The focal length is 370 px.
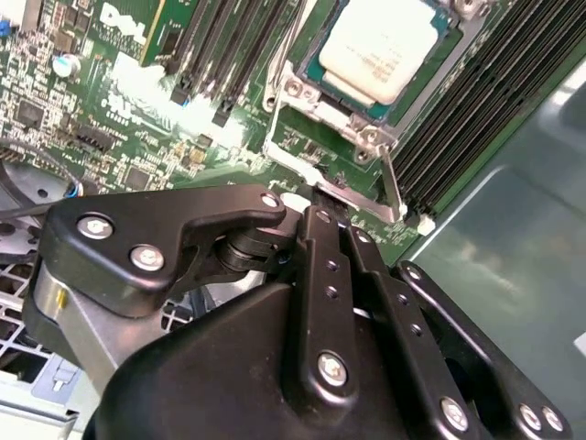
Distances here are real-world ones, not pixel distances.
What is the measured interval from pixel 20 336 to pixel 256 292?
174mm

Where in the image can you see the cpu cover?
(388, 188)

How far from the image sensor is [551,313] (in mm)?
137

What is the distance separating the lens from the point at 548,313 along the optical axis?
0.139 m

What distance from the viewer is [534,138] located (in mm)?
181

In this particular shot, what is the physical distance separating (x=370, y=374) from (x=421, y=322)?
0.022m

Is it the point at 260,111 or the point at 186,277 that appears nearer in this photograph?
the point at 186,277

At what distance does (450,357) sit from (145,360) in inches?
3.30

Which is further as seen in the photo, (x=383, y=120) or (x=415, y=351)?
(x=383, y=120)

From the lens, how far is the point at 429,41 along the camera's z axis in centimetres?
16.1

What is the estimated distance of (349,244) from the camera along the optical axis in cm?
12.3

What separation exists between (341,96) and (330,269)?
0.351ft

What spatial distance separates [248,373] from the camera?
62mm

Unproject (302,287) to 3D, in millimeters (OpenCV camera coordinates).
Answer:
(3, 16, 83)

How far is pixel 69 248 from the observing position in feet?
0.212

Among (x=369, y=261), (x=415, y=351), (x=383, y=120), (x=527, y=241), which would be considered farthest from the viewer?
(x=383, y=120)

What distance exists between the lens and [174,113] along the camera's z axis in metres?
0.183

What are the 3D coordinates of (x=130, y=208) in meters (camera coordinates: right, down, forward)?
(-0.036, -0.002, 0.080)
